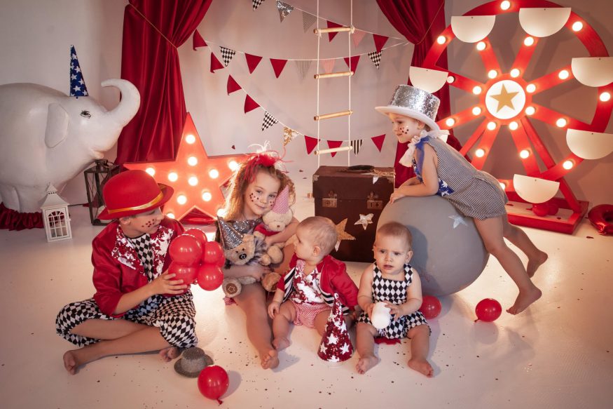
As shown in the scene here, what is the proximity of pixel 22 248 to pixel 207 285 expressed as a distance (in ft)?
6.68

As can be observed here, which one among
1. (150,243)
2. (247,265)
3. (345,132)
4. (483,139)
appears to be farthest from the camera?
(345,132)

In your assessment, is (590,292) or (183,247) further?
(590,292)

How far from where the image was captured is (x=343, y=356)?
79.4 inches

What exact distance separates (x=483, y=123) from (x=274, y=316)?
2.36m

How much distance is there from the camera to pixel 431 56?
3.67 meters

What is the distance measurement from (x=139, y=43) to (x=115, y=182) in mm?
2448

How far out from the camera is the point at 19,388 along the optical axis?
6.09 ft

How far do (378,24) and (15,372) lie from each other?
14.2ft

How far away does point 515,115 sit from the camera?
3488 millimetres

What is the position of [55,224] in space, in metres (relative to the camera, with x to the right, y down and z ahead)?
(-1.84, 0.15, 3.54)

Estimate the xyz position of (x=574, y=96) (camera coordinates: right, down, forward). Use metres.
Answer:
(2.09, -0.84, 3.75)

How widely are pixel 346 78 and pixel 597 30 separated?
229cm

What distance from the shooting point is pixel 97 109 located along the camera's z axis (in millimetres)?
3574

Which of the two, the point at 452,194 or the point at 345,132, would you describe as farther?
the point at 345,132

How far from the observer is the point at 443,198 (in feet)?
7.63

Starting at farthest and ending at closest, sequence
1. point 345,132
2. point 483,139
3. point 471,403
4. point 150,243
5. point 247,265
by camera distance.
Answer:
point 345,132, point 483,139, point 247,265, point 150,243, point 471,403

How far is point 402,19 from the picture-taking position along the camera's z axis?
13.7ft

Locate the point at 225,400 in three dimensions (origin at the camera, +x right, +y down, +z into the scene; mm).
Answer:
(-299, 719, 1774)

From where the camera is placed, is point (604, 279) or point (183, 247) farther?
point (604, 279)

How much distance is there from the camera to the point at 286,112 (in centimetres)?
510

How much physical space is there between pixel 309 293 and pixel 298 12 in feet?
11.2

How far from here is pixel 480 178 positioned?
2.32 metres
